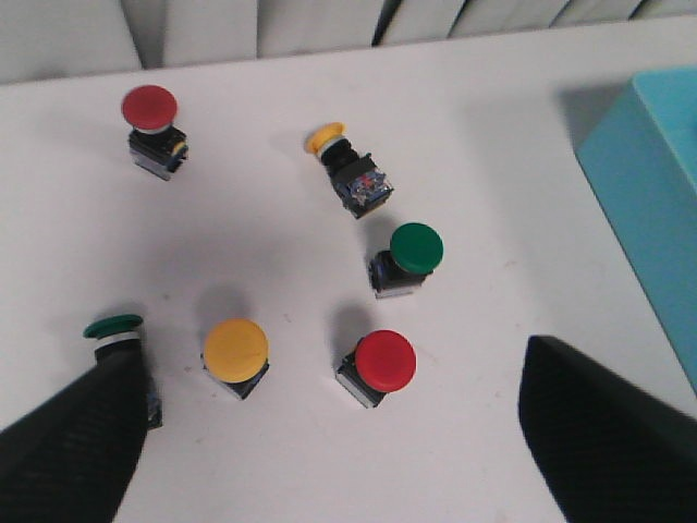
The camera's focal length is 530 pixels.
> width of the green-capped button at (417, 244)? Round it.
around 4 cm
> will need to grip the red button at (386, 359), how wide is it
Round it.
around 4 cm
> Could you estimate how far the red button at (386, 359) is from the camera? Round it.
around 34 cm
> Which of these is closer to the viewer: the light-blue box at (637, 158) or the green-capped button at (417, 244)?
the green-capped button
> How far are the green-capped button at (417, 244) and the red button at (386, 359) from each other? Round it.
around 8 cm
